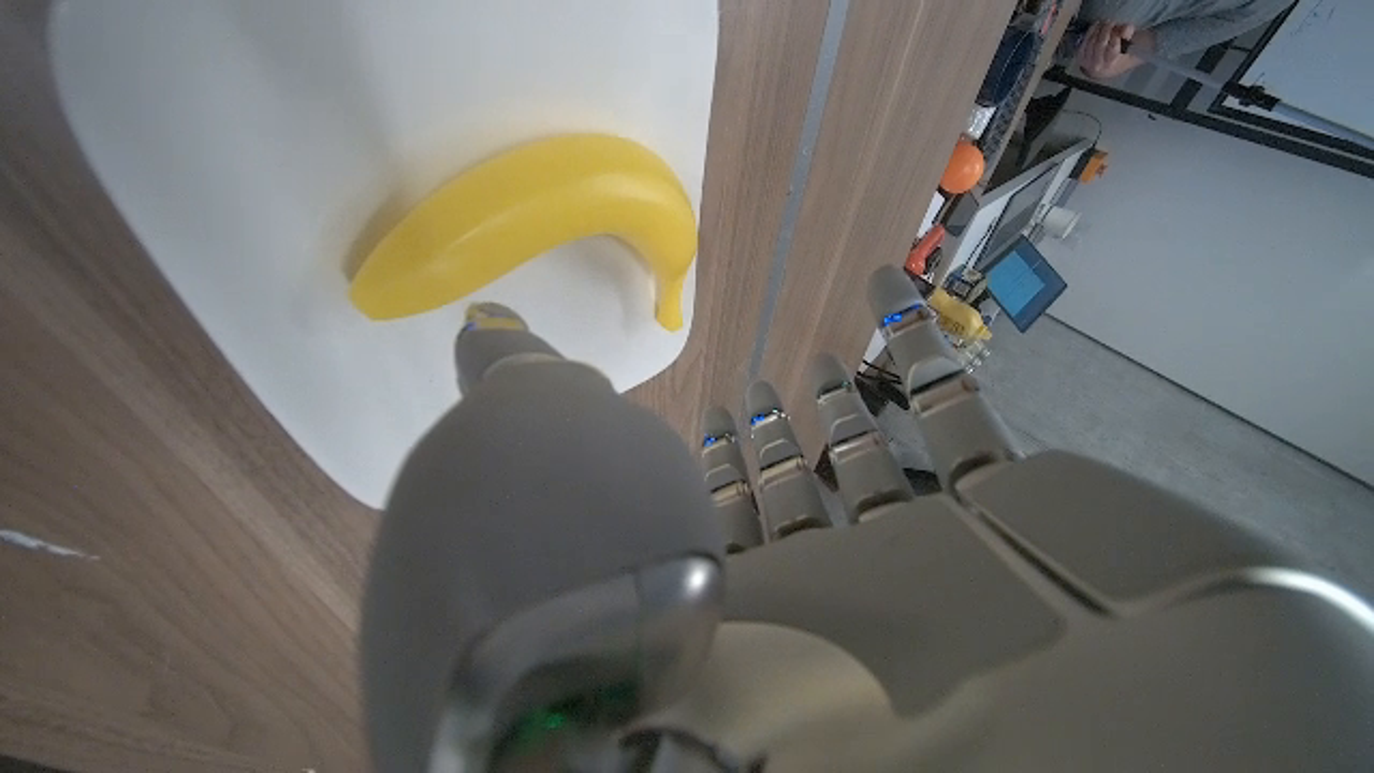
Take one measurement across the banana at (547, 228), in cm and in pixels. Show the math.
Real span ≈ 13.3 cm
Edge pixels: (393, 224), (695, 233)
Span in the image = √((695 - 393)² + (233 - 224)²) = 302 px
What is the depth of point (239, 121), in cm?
12.5
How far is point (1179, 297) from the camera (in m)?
1.782
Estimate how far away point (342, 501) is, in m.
0.235
